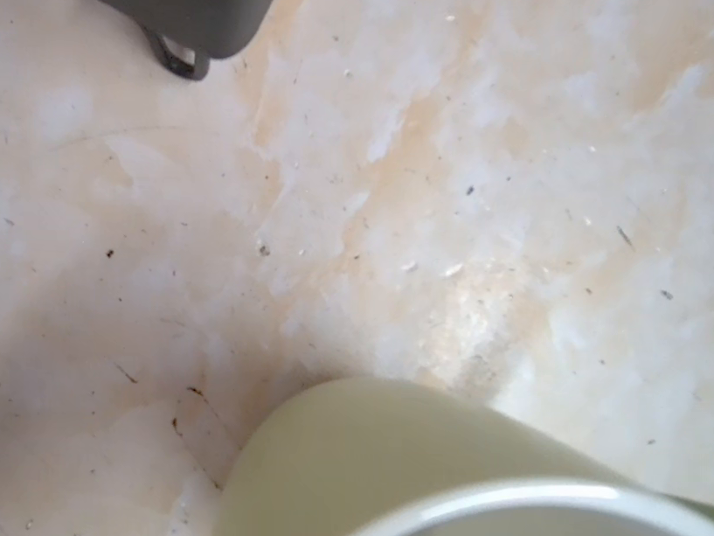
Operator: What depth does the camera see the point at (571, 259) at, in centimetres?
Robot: ~20.2 centimetres.
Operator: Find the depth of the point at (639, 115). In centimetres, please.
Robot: ~20.9 centimetres.
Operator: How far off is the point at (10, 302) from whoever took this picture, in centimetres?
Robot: ~14.9 centimetres.
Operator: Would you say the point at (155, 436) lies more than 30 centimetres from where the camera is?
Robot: No.
